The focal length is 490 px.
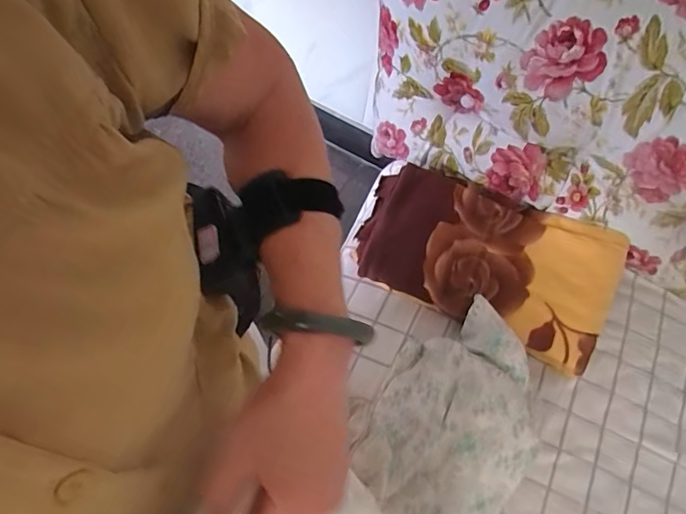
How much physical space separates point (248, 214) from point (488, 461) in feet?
2.124

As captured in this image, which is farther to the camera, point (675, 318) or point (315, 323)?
point (675, 318)

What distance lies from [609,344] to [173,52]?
0.985m

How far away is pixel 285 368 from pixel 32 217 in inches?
6.13

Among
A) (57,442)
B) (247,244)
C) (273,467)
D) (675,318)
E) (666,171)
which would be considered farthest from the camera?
(675,318)

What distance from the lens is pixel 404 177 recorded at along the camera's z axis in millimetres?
998

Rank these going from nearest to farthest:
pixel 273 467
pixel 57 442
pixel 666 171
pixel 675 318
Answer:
1. pixel 57 442
2. pixel 273 467
3. pixel 666 171
4. pixel 675 318

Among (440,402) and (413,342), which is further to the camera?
(413,342)

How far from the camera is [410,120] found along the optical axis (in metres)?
1.008

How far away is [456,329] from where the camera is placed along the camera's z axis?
0.945m

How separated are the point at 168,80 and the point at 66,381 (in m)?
0.137

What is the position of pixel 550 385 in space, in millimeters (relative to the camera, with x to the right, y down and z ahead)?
(393, 244, 922)

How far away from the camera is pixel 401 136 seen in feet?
3.445

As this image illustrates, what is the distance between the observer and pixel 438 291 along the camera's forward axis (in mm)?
903

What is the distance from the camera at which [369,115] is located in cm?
146.4

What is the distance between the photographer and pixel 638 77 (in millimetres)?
763

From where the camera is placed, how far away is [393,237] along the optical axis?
952 millimetres

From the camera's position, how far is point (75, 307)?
15.5cm

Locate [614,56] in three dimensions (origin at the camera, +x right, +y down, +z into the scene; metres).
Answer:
(0.420, -0.310, 0.754)

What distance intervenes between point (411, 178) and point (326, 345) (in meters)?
0.768

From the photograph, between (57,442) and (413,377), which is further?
(413,377)

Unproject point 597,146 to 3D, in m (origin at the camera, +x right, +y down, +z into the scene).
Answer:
(0.440, -0.190, 0.842)

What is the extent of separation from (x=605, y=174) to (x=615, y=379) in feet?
1.299
